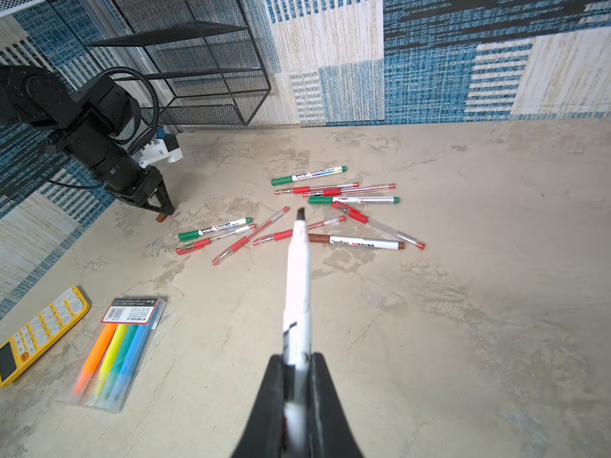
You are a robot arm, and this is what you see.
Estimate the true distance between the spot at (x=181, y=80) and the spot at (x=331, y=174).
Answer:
About 49 cm apart.
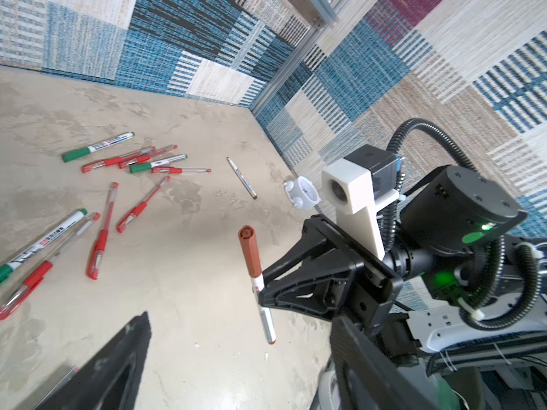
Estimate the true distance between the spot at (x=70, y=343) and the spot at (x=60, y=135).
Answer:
About 29 cm apart.
